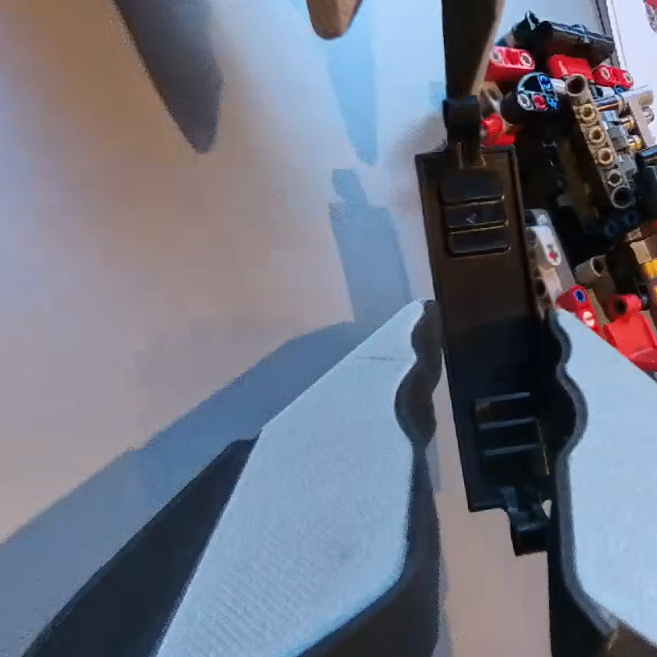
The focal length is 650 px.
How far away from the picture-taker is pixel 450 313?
14.8cm

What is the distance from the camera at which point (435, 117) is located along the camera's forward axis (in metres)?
0.225

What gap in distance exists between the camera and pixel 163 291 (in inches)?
6.36

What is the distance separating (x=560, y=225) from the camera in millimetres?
220

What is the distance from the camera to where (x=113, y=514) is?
140mm

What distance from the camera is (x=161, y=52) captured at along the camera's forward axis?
185 mm
